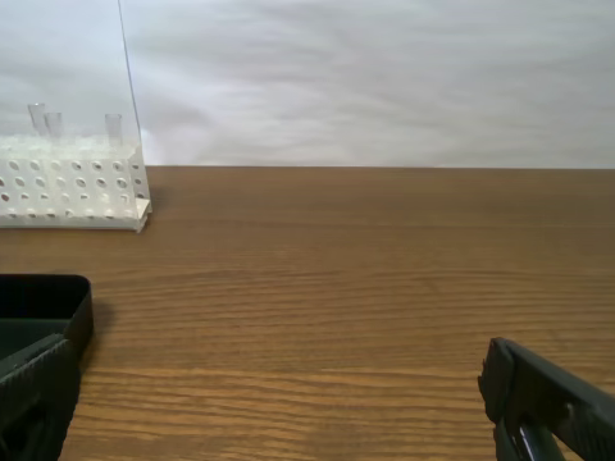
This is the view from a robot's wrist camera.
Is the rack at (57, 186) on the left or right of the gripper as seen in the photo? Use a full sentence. Relative to my fingers, the rack at (57, 186) is on my left.
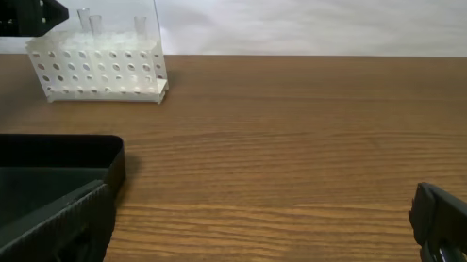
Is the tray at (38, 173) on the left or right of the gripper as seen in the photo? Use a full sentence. Relative to my fingers, the tray at (38, 173) is on my left.
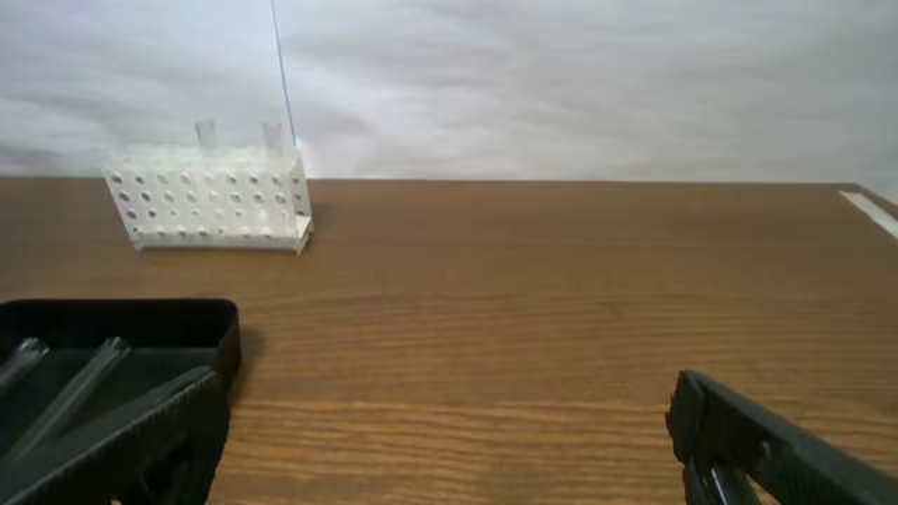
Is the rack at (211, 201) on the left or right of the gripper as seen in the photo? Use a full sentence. Relative to my fingers, the rack at (211, 201) is on my left.
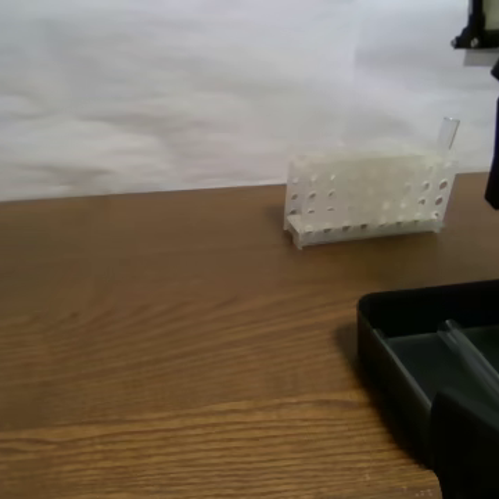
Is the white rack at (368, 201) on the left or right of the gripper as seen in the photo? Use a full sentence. Relative to my fingers, the white rack at (368, 201) is on my right.
